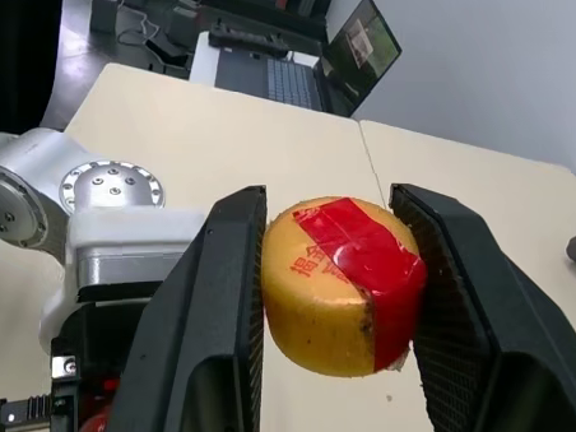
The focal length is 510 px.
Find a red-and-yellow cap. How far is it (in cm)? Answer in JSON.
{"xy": [342, 286], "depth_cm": 7.3}
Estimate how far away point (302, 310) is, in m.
0.07
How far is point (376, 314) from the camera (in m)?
0.07
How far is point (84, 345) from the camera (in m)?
0.18
